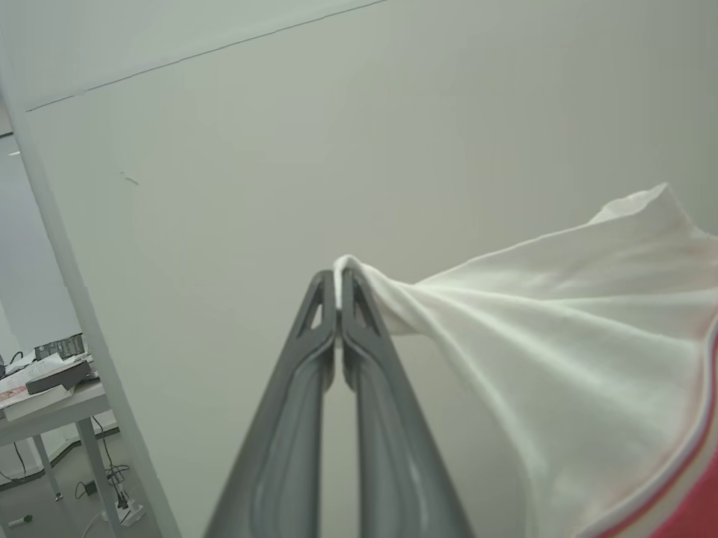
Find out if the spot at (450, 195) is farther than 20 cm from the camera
Yes.
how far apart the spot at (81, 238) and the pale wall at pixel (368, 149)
35 cm.
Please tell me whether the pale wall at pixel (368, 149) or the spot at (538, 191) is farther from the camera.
The spot at (538, 191).
